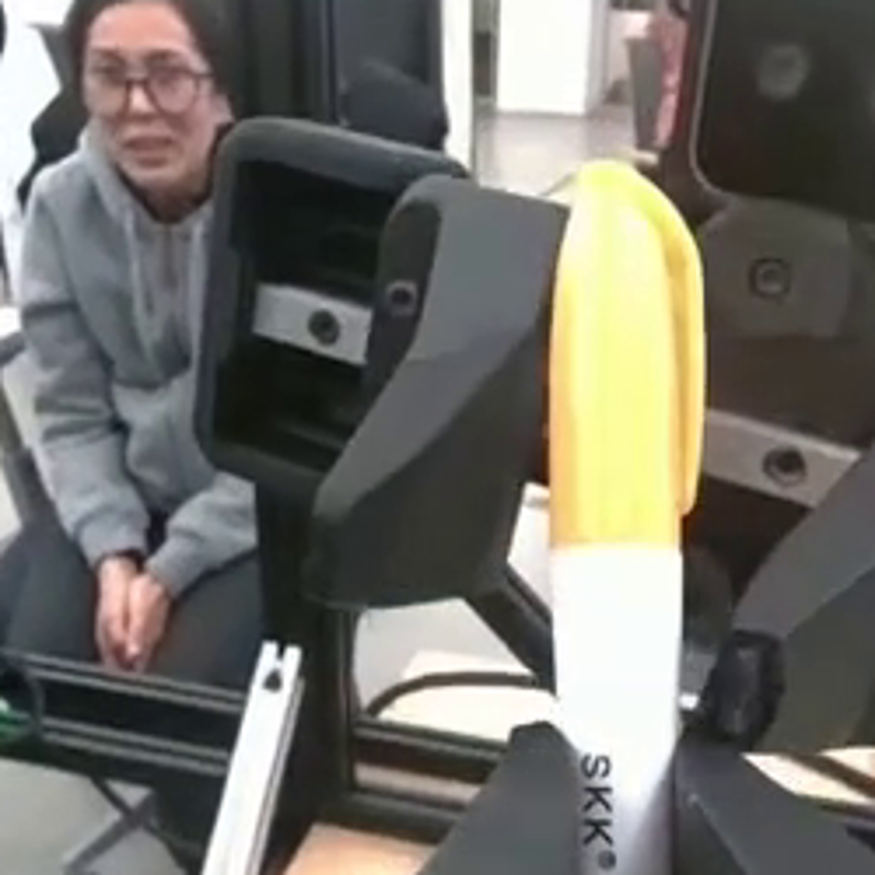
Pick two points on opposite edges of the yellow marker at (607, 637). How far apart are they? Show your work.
Real span: about 1.2 cm
Edges: (554, 637), (680, 637)
Apparent span = 680 - 554 = 126 px
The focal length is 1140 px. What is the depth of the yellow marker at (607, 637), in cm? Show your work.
Distance = focal length * real span / apparent span = 1140 * 1.2 / 126 = 10.9 cm
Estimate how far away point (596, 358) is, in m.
0.103
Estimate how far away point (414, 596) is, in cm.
13.7
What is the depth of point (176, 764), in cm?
60.6
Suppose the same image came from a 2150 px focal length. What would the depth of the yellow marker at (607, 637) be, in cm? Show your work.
Distance = focal length * real span / apparent span = 2150 * 1.2 / 126 = 20.5 cm
